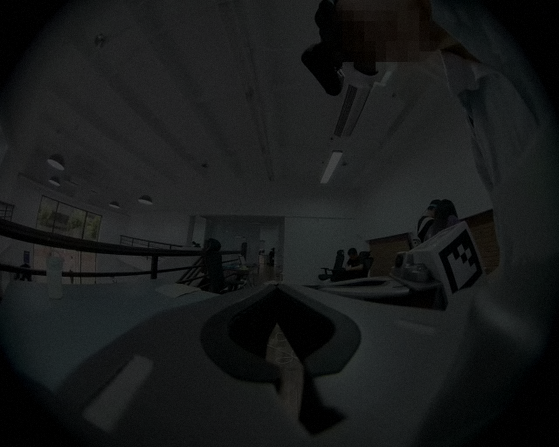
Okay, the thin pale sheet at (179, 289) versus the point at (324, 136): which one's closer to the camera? Going with the thin pale sheet at (179, 289).
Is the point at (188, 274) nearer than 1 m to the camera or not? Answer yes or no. no
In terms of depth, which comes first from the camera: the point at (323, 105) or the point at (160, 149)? It looks like the point at (323, 105) is nearer.
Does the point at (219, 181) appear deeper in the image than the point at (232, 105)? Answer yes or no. yes
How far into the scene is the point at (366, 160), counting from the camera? 2.54 m or so.
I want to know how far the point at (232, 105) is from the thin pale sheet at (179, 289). 3.02 m
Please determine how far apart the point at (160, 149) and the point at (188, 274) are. My estimate is 3.85 m.
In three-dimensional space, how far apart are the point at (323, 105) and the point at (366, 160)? approx 1.58 m
